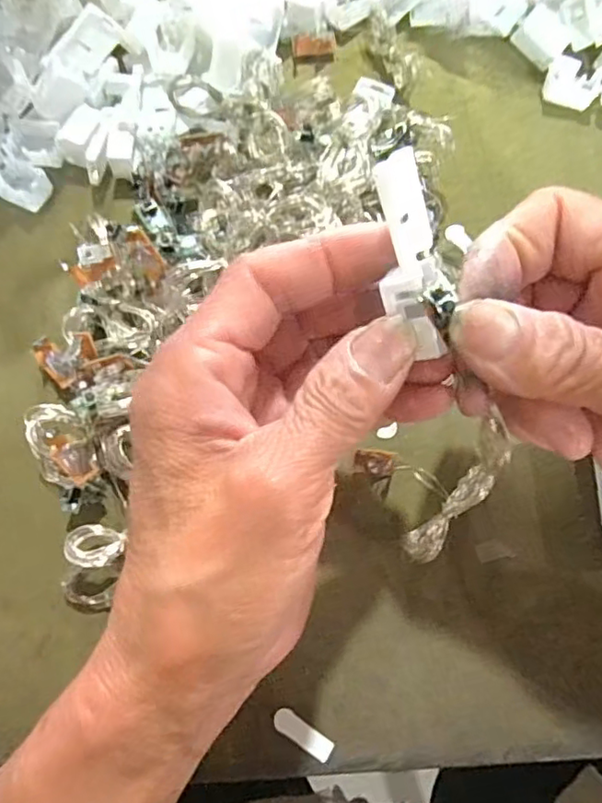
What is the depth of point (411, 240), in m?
0.15
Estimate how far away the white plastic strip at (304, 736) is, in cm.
21.4
